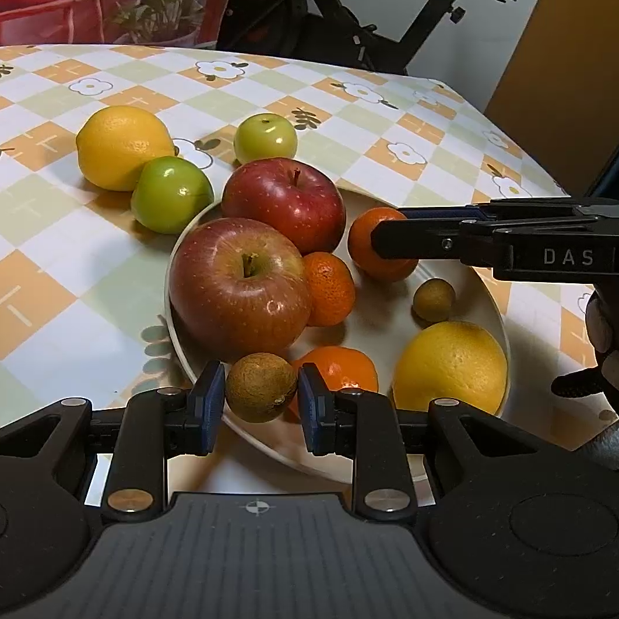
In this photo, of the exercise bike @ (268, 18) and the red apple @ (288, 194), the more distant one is the exercise bike.
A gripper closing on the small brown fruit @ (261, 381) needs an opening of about 2.3 centimeters.
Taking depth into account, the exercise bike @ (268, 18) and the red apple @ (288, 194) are 134.2 centimeters apart.
